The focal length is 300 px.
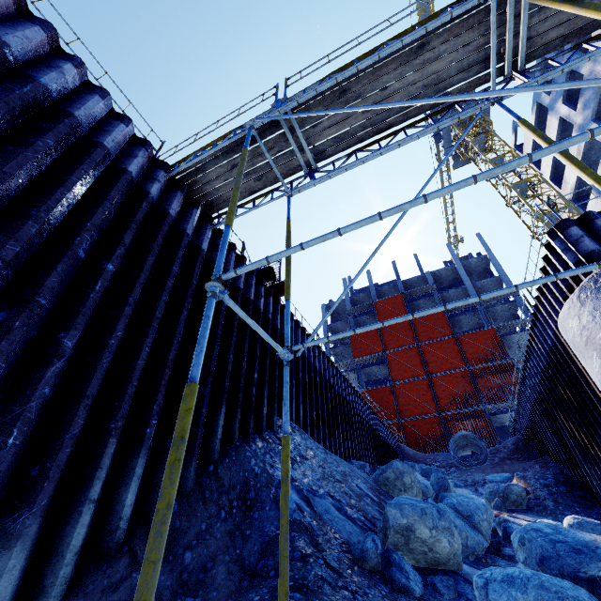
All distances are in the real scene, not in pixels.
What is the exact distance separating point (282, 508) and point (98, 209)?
4753 millimetres

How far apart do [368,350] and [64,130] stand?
3599 cm

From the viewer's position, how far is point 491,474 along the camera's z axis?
1591cm

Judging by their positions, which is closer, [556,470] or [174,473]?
[174,473]

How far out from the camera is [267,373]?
7754 mm

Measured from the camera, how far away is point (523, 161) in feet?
6.86

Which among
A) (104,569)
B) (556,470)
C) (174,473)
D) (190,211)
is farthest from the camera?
(556,470)

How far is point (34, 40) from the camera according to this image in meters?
4.45

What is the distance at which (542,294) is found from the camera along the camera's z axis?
9680mm

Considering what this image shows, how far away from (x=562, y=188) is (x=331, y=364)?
33657mm

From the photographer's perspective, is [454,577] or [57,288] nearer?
[57,288]

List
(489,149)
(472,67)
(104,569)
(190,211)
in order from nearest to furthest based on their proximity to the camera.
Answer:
(104,569) < (472,67) < (190,211) < (489,149)

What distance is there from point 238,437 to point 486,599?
4.49 m

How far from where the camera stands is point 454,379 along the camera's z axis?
3100 centimetres

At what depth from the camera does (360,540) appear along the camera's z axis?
411cm

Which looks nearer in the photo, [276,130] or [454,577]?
[454,577]

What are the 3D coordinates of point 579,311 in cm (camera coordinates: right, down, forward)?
(410, 16, 441)

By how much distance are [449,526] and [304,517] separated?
2.10m

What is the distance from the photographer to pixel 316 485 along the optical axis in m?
5.62

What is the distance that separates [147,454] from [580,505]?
14532mm

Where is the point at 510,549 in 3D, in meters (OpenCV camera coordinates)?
(4.47, 5.31, 6.39)

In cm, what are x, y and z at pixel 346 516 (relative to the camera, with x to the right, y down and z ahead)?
(78, 361, 502)

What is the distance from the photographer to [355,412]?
561 inches
